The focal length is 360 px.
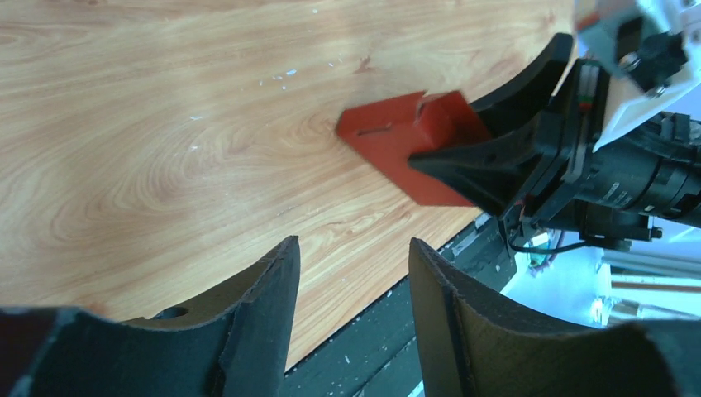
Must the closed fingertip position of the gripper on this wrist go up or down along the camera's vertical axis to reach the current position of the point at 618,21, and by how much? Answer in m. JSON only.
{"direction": "up", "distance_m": 0.082}

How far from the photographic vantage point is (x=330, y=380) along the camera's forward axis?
30.4cm

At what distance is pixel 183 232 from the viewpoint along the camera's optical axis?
22.3cm

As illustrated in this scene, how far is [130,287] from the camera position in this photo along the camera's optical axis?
0.205m

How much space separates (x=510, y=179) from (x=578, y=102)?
0.191 ft

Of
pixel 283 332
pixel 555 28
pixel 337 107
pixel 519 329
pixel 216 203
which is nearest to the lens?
pixel 519 329

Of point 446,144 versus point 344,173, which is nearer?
point 446,144

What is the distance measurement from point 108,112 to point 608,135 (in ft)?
0.852

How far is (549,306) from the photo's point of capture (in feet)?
1.975

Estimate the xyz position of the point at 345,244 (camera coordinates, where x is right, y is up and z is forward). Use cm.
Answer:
(-1.0, -3.6, 30.7)

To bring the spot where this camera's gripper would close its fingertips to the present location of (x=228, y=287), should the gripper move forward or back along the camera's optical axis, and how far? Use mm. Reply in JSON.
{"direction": "back", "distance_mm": 59}

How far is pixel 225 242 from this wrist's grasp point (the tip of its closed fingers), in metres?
0.126

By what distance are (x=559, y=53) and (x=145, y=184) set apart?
0.799ft

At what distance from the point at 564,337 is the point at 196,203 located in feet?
0.734

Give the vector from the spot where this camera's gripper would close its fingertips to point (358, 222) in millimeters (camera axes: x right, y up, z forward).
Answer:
(3, -1, 167)

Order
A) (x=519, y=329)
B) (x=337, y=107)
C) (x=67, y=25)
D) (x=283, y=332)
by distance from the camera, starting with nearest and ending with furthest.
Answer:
1. (x=519, y=329)
2. (x=283, y=332)
3. (x=67, y=25)
4. (x=337, y=107)

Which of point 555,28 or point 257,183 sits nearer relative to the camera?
point 257,183

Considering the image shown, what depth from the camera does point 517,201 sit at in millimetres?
239

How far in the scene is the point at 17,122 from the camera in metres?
0.170

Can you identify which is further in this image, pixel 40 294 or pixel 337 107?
pixel 337 107

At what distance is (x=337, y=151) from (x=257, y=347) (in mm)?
228

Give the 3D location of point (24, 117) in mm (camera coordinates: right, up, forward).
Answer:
(-161, 41, 171)

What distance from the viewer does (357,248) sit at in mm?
317

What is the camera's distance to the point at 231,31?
0.764 ft

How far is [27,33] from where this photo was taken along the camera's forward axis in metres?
0.170

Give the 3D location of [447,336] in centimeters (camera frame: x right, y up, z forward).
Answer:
(2.1, -3.2, 8.4)

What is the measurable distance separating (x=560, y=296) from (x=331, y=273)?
0.521 m
